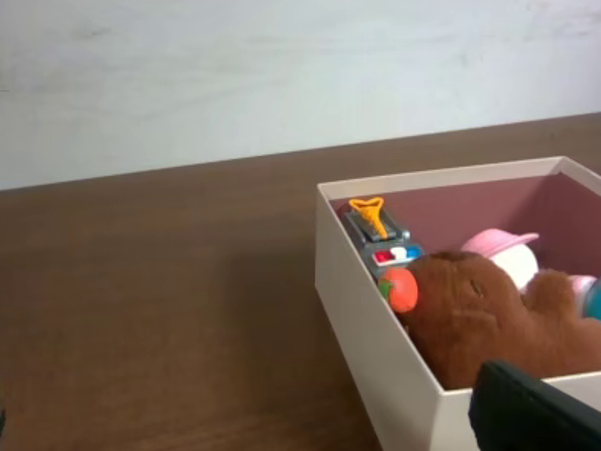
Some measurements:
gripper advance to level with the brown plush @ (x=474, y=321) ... 5.1 inches
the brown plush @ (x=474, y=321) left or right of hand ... right
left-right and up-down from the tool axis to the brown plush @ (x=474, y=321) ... right by 4.7 inches and down by 3.4 inches
